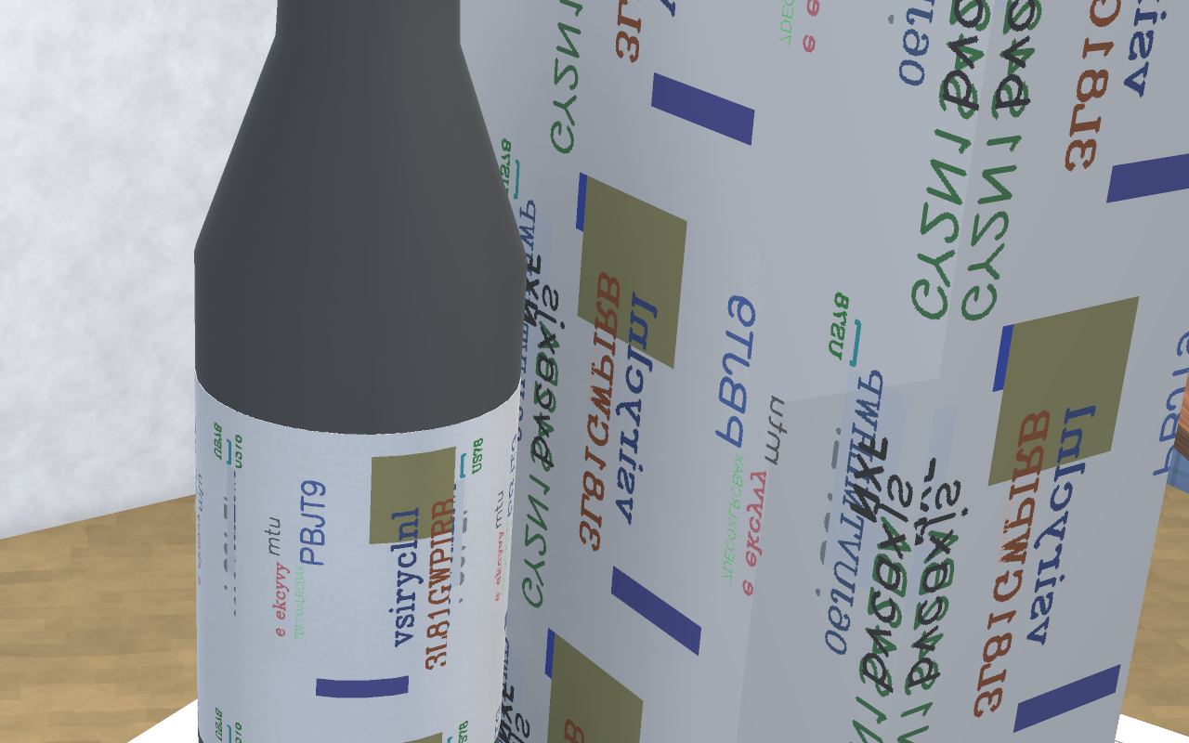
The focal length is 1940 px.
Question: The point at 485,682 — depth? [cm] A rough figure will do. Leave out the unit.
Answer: 37

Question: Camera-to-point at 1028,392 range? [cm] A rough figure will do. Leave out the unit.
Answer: 32

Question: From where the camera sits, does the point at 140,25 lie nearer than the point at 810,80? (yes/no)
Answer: No

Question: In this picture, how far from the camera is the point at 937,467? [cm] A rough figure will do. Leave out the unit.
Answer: 31

